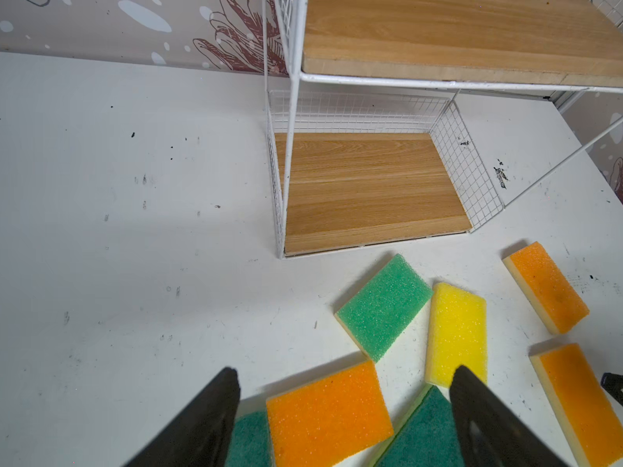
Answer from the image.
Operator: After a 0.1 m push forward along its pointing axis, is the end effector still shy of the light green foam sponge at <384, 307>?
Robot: Yes
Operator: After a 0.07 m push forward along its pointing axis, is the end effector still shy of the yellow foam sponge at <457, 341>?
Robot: Yes
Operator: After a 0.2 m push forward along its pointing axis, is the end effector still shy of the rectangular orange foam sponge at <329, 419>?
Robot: No
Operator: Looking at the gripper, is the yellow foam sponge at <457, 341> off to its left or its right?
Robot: Right
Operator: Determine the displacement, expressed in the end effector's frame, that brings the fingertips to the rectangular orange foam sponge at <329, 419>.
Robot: Left by 1 cm, down by 19 cm, forward by 9 cm
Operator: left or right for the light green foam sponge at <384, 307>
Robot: Right
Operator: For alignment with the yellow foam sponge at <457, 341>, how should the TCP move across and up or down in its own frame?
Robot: Right by 14 cm, down by 17 cm
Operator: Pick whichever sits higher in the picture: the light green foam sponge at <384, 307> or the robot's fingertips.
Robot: The light green foam sponge at <384, 307>
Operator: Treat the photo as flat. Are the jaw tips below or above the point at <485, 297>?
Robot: Below
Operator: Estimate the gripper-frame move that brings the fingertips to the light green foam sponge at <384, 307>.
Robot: Right by 5 cm, down by 14 cm, forward by 18 cm
